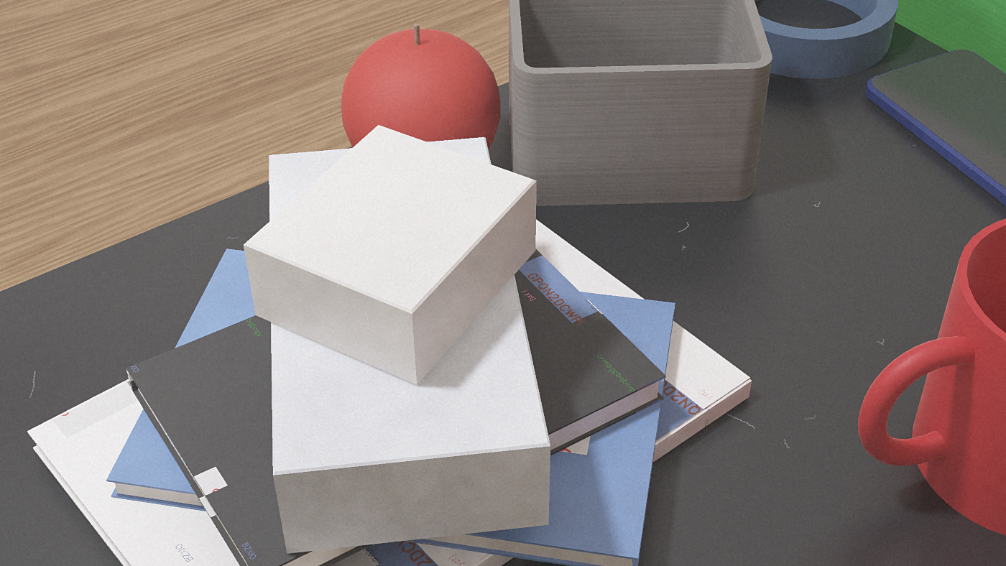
Operator: Looking at this photo, what's the depth of the bin at (x=637, y=107)?
Robot: approx. 62.6 centimeters
Operator: Looking at this photo, what's the depth of the mug at (x=956, y=391)?
Robot: approx. 50.0 centimeters
Operator: Looking at this photo, what's the depth of the spot at (x=525, y=286)?
Robot: approx. 56.8 centimeters
Operator: Looking at this photo, what's the depth of the spot at (x=371, y=179)?
Robot: approx. 49.7 centimeters
Operator: Looking at this photo, what's the depth of the spot at (x=109, y=312)?
Robot: approx. 60.8 centimeters
Operator: Looking at this photo, what's the depth of the spot at (x=397, y=309)?
Robot: approx. 44.8 centimeters
Operator: Tell me how far it is between the spot at (x=208, y=509) and the mug at (x=956, y=391).
Robot: approx. 27.0 centimeters
